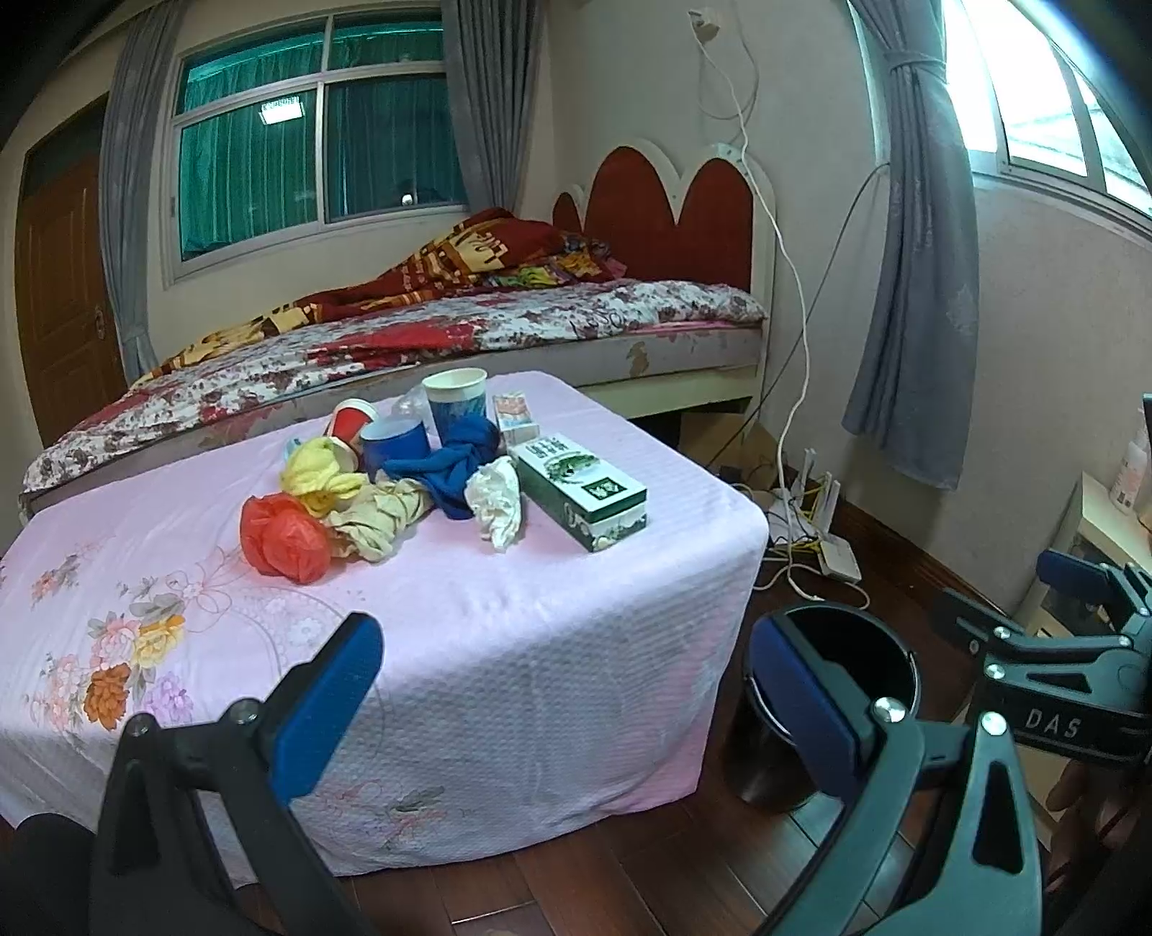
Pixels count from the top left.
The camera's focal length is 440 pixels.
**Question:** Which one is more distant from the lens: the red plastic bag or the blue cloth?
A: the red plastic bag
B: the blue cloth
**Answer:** B

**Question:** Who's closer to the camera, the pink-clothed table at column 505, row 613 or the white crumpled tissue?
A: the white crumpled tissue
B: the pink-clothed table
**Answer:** B

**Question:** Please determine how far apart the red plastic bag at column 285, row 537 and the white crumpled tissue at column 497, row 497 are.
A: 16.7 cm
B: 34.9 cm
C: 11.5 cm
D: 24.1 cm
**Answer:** A

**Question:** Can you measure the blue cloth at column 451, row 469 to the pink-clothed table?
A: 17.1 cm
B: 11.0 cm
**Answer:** A

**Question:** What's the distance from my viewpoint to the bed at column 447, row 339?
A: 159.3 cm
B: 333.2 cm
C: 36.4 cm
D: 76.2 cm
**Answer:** D

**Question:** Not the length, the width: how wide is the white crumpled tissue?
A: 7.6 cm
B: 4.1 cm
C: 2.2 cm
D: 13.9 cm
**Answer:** B

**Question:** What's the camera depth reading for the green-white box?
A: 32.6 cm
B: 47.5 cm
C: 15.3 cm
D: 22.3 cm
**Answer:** A

